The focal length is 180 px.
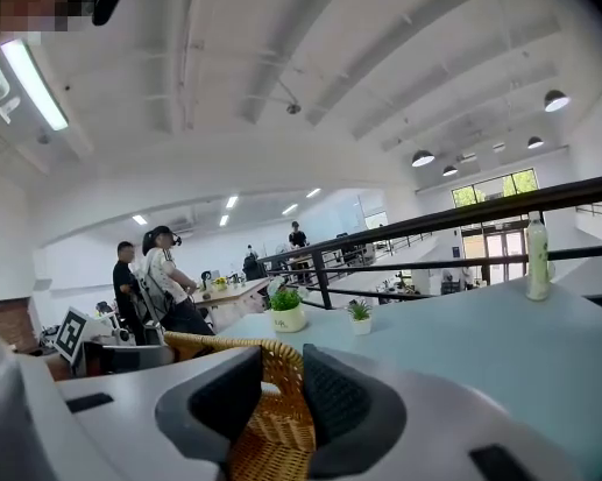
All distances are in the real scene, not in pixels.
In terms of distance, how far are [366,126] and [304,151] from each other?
1799 millimetres

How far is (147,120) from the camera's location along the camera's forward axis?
5.938 feet

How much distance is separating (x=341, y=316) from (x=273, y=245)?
5.231 m

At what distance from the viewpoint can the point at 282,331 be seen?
0.532 m

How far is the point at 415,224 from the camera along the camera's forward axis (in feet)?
2.555

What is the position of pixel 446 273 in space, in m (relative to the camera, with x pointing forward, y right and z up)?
(5.329, 5.232, -1.037)

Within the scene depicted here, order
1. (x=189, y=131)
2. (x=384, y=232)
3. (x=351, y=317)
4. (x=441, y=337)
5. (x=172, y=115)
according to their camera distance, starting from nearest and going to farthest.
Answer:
(x=441, y=337)
(x=351, y=317)
(x=384, y=232)
(x=172, y=115)
(x=189, y=131)

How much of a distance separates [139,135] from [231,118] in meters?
1.555

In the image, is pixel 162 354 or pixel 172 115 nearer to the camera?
pixel 162 354

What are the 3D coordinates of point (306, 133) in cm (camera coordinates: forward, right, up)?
(362.1, 15.8, 236.0)

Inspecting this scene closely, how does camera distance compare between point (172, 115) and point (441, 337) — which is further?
point (172, 115)

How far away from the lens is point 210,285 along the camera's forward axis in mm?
2135

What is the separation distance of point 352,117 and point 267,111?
1.959m

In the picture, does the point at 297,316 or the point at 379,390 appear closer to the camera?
the point at 379,390

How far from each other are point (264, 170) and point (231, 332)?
288.7 cm

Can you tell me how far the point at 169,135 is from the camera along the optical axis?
86.06 inches

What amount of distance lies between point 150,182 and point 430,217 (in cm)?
316.2

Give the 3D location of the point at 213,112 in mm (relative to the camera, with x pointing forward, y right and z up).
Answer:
(2343, -1349, 2112)

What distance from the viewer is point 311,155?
11.794ft

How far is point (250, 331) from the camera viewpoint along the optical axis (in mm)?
598

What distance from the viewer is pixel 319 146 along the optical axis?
3753mm

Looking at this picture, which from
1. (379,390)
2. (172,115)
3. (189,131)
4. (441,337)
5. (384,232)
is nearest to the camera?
(379,390)

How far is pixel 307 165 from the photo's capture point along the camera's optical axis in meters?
3.505
